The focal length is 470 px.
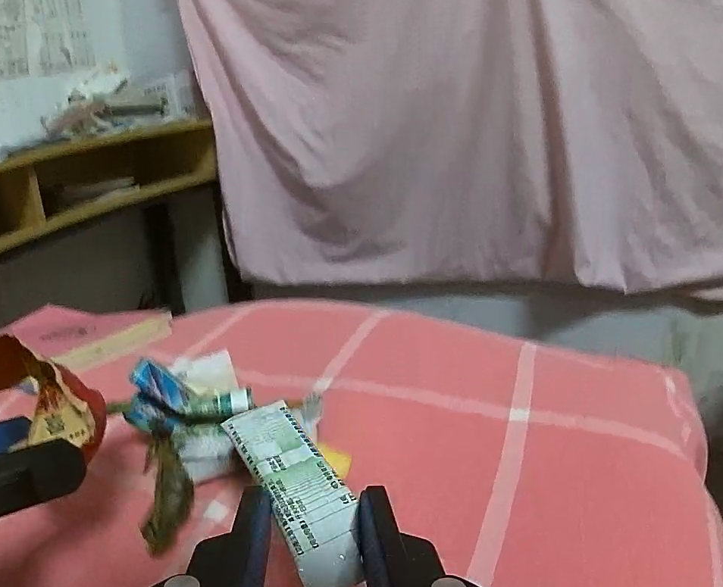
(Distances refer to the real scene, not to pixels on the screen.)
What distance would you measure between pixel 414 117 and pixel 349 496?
0.93 m

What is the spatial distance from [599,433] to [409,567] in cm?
15.4

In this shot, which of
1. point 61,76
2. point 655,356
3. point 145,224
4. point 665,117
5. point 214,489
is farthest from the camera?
point 145,224

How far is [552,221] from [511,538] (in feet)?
2.67

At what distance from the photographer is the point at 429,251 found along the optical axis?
3.344 feet

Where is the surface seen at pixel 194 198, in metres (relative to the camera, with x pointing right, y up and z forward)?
(-0.462, 0.282, 1.248)

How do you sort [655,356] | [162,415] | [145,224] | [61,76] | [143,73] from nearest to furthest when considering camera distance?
1. [162,415]
2. [655,356]
3. [61,76]
4. [143,73]
5. [145,224]

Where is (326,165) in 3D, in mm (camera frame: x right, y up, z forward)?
(-73, 289, 1017)

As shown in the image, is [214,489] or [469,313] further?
[469,313]

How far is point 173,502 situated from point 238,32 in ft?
3.63

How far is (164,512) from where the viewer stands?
0.15 m

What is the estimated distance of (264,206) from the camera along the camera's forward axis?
109.0 centimetres

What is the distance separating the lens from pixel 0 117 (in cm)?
82.8

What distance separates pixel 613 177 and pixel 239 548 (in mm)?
919

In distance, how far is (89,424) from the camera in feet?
0.42

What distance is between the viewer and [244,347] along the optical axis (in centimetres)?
30.2

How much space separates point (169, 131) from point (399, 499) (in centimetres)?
95.2

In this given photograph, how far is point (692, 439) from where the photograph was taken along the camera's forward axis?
0.21 meters

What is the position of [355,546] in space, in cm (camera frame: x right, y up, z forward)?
(0.0, -6.0, 10.0)

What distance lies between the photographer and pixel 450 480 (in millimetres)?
176

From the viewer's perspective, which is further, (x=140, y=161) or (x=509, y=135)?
(x=140, y=161)

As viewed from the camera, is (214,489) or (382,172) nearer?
(214,489)

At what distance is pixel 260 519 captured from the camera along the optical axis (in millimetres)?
93
